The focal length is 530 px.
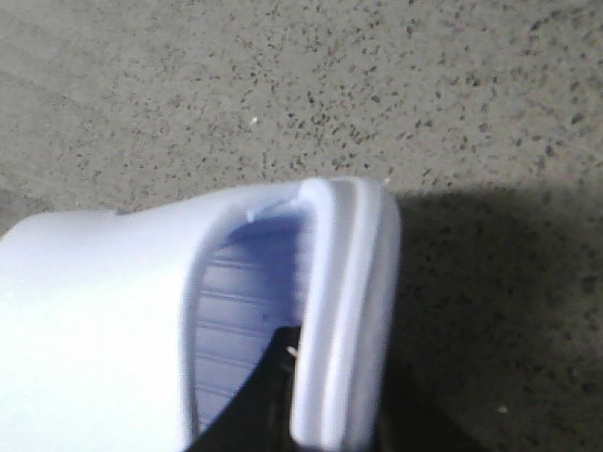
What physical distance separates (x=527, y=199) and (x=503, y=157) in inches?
0.60

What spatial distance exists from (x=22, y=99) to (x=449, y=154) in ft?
1.288

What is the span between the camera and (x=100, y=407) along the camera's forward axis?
13.9 centimetres

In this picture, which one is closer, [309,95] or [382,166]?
[382,166]

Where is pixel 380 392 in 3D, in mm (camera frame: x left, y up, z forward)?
(-12, -26, 83)

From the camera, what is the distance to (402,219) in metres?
0.171

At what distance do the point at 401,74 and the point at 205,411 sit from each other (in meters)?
0.128

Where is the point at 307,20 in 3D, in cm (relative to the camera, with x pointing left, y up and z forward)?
(-0.3, 8.8, 22.9)

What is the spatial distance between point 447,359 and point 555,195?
5.3cm

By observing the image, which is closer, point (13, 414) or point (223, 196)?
point (223, 196)

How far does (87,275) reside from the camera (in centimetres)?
14.6

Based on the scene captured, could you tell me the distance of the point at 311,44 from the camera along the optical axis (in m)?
0.222

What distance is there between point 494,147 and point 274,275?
0.074m

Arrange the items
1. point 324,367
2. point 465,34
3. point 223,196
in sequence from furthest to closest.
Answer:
point 465,34 > point 223,196 > point 324,367

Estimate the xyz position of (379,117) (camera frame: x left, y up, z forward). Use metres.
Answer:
(-0.027, 0.038, 0.188)

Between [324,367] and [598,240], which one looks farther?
[598,240]

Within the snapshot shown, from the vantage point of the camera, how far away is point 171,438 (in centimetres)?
12.3

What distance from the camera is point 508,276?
14.4 centimetres

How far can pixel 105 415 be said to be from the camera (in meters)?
0.137

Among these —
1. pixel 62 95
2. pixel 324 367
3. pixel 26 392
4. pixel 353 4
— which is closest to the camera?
pixel 324 367

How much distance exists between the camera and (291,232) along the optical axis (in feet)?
0.460

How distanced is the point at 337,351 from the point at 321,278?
0.012m

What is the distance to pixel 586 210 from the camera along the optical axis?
0.135 meters
